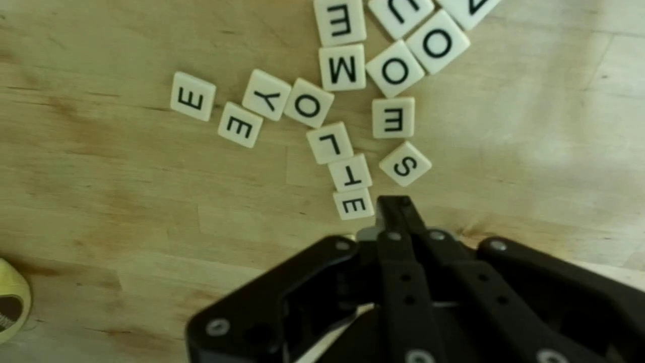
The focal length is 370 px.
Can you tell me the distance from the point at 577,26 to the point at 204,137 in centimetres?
16.9

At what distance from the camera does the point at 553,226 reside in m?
0.196

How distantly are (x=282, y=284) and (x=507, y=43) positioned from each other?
12.8cm

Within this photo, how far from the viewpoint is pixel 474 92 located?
0.161 metres

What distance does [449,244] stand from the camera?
4.82 inches

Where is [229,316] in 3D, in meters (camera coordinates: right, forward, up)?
(-0.023, 0.088, -0.032)

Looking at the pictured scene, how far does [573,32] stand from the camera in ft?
0.472

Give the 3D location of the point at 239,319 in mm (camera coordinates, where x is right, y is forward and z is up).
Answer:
(-20, 87, -32)

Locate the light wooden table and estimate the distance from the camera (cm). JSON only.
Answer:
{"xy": [126, 201], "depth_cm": 22.0}

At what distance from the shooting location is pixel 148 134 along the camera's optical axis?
19.2cm

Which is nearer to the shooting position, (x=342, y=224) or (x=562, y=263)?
(x=562, y=263)

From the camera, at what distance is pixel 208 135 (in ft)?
0.618

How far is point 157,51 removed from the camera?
0.547ft

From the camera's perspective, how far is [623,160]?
17.1 centimetres

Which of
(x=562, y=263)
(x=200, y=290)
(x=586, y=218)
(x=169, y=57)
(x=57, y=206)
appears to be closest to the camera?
(x=562, y=263)

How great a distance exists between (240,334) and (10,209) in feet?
0.774

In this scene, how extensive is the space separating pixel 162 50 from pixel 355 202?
0.117 metres

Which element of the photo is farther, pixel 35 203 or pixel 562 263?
pixel 35 203
